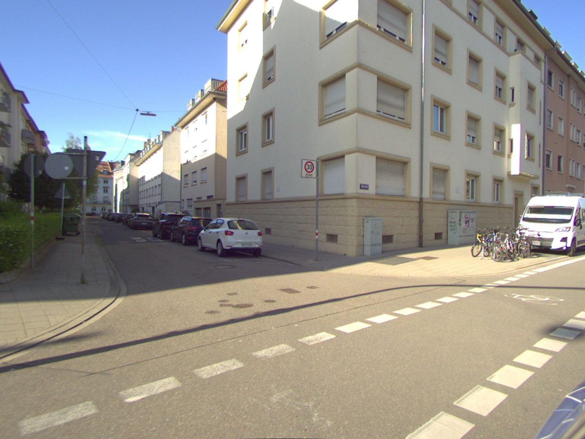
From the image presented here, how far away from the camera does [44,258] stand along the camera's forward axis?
1148cm

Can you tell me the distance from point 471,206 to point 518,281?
12.0 m

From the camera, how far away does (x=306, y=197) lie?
16.1m

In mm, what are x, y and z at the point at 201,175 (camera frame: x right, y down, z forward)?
(-9540, -4481, 37771)

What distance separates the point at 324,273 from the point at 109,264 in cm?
691

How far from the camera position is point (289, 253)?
14.1 metres

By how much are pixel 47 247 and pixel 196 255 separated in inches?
267

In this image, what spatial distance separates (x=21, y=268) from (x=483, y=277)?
11266 mm

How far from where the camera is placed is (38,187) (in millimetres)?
29643

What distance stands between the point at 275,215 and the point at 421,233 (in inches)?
282

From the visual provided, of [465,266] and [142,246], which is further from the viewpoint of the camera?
[142,246]

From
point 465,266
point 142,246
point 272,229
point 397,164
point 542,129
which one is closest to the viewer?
point 465,266

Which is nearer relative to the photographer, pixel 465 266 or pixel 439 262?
pixel 465 266

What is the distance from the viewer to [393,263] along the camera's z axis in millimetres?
11376

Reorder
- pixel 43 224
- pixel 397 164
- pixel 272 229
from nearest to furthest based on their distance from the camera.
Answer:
1. pixel 43 224
2. pixel 397 164
3. pixel 272 229

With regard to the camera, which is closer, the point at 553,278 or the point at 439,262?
the point at 553,278

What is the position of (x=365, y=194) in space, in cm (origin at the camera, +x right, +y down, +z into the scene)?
(272, -90, 1351)

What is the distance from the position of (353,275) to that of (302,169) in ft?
13.9

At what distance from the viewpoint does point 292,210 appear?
1728 centimetres

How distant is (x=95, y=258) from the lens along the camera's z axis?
12187mm

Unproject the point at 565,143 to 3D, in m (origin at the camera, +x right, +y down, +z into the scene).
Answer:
(23.53, -6.31, 31.64)

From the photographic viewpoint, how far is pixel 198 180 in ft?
125

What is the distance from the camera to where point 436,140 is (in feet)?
55.5
